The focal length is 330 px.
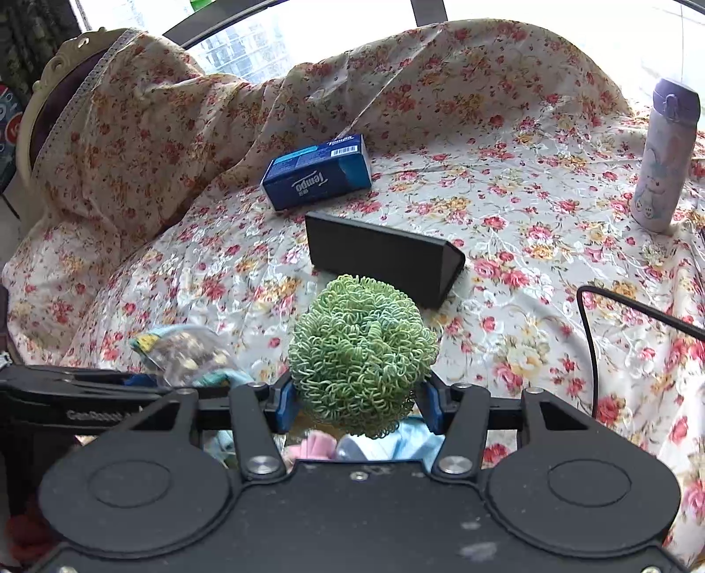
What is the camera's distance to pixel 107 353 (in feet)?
1.322

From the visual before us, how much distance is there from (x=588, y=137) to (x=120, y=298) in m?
0.866

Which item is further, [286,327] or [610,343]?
[286,327]

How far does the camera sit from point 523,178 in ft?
1.324

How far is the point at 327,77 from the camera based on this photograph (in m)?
0.524

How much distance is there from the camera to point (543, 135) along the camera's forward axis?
1.440ft

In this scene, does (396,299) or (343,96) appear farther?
(343,96)

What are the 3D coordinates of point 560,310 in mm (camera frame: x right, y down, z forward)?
(186, 17, 267)

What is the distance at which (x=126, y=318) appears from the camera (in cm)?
45.2

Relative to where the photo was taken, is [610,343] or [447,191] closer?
[610,343]

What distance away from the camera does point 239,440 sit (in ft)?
0.212

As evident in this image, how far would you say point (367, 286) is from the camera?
0.403ft

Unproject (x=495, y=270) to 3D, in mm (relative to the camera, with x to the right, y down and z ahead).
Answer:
(139, -22, 318)

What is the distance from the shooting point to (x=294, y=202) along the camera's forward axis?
0.494 meters

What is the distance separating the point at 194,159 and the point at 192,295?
33.7 centimetres

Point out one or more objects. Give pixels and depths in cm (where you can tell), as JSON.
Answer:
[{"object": "black box", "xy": [384, 256], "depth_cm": 31.6}, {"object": "blue Tempo tissue pack", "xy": [317, 172], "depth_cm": 45.9}, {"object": "black cable", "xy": [640, 307]}, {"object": "green curly scrubber ball", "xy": [361, 353], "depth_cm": 10.7}, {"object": "floral cloth", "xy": [507, 212], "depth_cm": 37.0}, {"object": "lilac bottle", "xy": [666, 154]}]

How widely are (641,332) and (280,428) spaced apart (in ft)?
1.023

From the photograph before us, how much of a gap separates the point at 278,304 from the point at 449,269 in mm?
195
